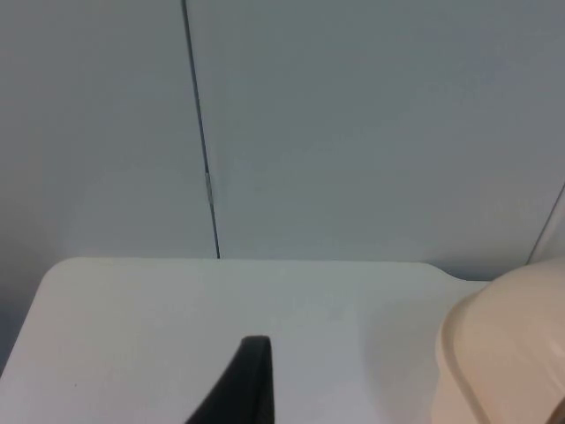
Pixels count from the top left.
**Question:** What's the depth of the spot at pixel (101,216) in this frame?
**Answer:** 654 mm or so.

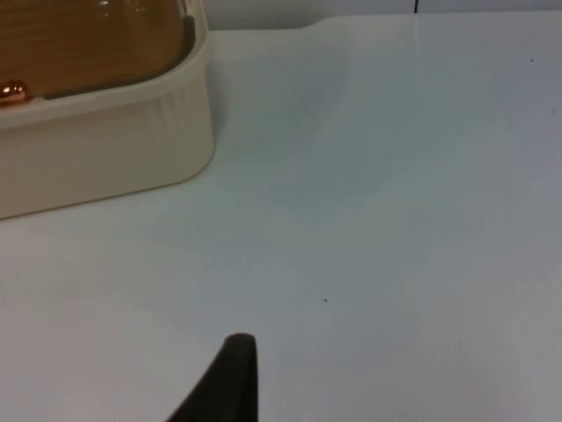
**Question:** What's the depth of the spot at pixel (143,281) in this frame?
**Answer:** 481 mm or so.

